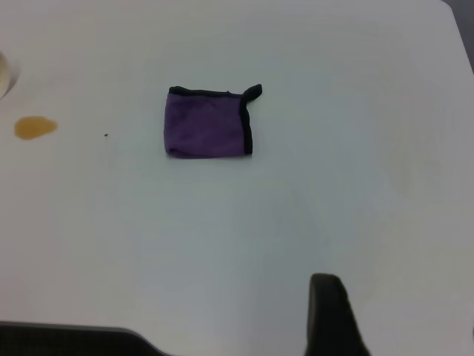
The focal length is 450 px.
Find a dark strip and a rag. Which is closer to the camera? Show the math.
Dark strip: pixel (67, 342), depth ~ 45.0 cm
Rag: pixel (209, 122), depth ~ 59.1 cm
Depths: 45.0 < 59.1
Answer: dark strip
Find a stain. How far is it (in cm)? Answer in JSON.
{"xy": [34, 128], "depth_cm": 59.2}
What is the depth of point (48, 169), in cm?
55.9
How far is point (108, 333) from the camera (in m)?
0.456
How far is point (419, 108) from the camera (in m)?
0.631
